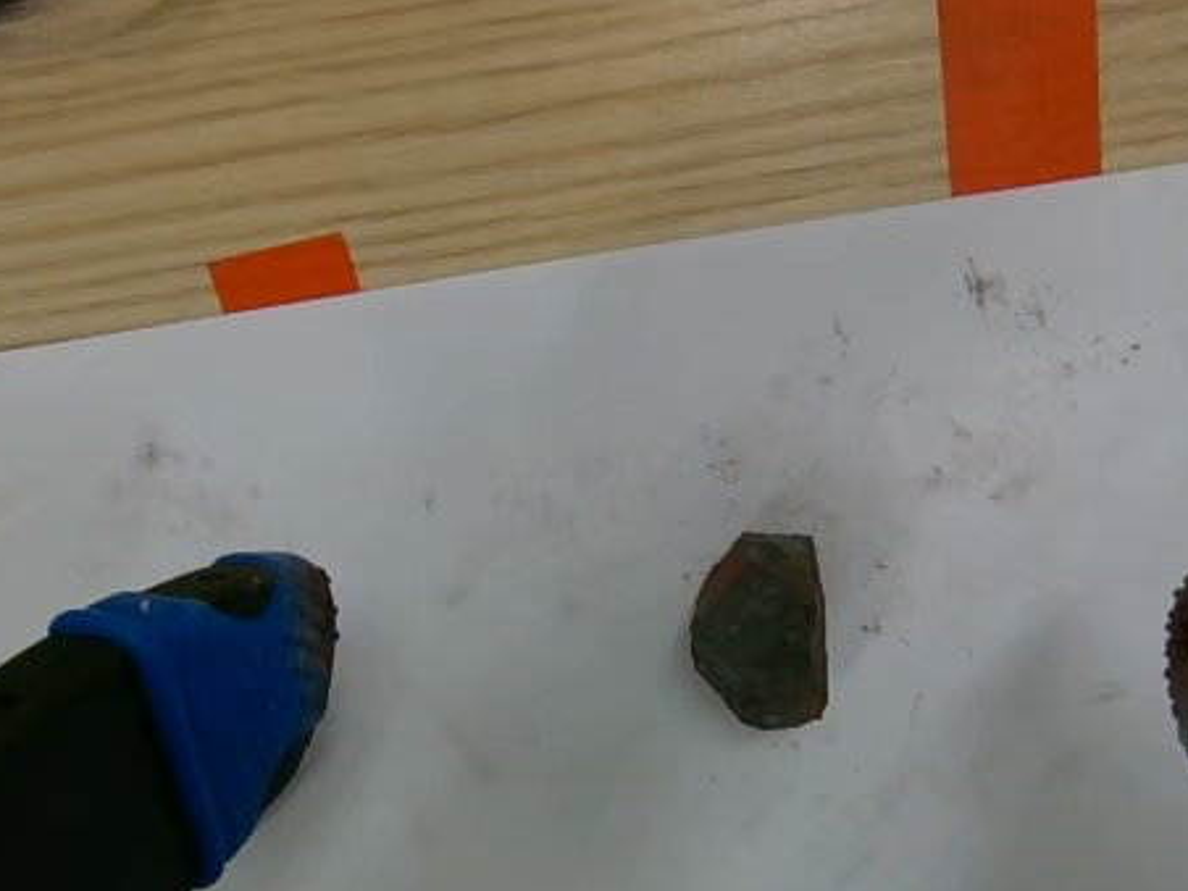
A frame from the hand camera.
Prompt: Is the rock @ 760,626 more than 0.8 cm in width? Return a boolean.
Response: True

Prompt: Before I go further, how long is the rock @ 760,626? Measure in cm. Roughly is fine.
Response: I'd put the rock @ 760,626 at 3 cm.

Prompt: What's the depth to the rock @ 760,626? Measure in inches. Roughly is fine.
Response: 5 in from the camera.

